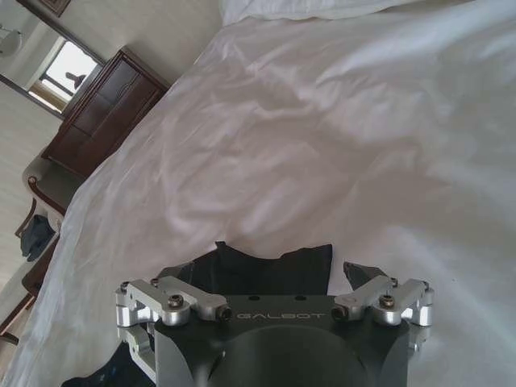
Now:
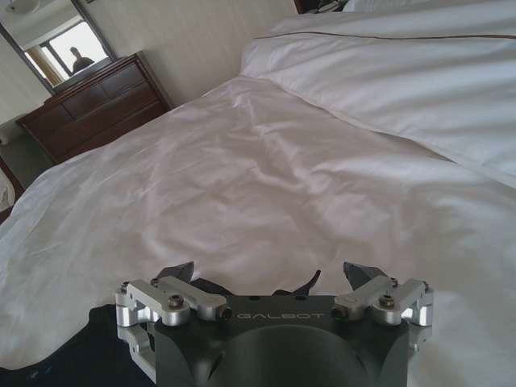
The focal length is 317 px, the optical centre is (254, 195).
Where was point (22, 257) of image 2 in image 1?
[73, 273]
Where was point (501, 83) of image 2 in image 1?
out of view
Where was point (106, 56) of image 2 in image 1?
[96, 64]
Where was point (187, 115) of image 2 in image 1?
[182, 88]
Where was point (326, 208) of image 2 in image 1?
[344, 117]
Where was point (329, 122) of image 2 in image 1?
[324, 27]
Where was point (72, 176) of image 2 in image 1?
[98, 186]
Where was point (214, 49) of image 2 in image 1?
[194, 17]
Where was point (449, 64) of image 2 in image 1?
out of view
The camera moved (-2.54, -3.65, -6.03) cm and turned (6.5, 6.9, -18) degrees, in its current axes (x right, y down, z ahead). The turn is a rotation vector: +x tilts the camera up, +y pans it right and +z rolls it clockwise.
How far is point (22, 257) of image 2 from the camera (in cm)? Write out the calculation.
Same point in image 1: (73, 273)
Lens distortion: small
Without the rotation = (73, 273) rotated by (-6.5, -6.9, 18) degrees = (-10, 246)
Disparity in x = -10 − 22 = -32 px
Pixels from centre = -10 − 254 = -264 px
Depth = (focal length × move right − pixels from centre × move ahead) ÷ disparity = (317 × (-2.54) − (-264) × (-6.03)) ÷ (-32) = (-805.18 − 1591.92) ÷ (-32) = -2397.1 ÷ (-32) = 74.9 cm
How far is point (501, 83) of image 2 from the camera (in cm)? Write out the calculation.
Same point in image 1: out of view, so can't triangulate
Depth by eye ≈ 34.6 cm
